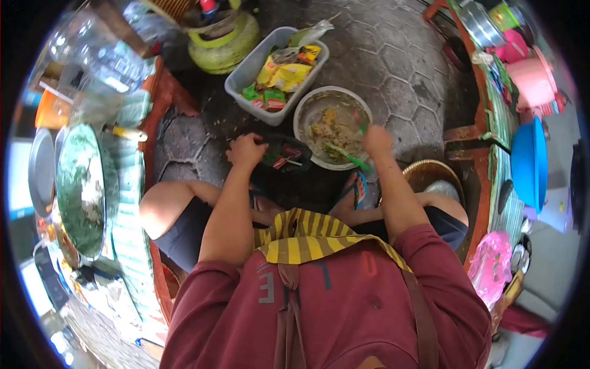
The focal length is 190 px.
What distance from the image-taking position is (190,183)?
0.349 meters

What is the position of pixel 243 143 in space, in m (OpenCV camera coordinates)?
(-0.127, -0.100, 0.416)

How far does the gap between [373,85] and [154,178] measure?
0.964 m

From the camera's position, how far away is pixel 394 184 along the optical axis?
0.360 meters

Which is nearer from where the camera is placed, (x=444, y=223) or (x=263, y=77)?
(x=444, y=223)

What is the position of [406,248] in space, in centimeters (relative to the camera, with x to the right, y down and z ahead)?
(17.8, 10.1, 26.1)

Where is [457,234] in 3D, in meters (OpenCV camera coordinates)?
(0.360, 0.107, 0.301)

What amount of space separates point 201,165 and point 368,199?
64.4 cm

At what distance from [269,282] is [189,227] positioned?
19.9 cm

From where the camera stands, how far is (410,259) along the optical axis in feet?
0.800

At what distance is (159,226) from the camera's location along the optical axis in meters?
0.278

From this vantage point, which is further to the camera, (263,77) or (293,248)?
(263,77)

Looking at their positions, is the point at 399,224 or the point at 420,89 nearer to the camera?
the point at 399,224

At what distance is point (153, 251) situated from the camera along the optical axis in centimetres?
33.5

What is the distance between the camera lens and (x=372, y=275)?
0.205 m

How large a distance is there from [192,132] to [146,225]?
438mm

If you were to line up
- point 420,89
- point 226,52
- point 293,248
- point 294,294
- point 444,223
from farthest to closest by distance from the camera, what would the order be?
point 420,89 > point 226,52 > point 444,223 > point 293,248 > point 294,294

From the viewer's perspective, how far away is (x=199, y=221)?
1.054 feet

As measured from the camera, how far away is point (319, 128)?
635mm

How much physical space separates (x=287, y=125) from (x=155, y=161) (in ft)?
1.754

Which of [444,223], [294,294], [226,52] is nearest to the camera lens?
[294,294]

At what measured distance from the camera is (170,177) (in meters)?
0.604

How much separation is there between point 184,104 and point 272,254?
58.5cm
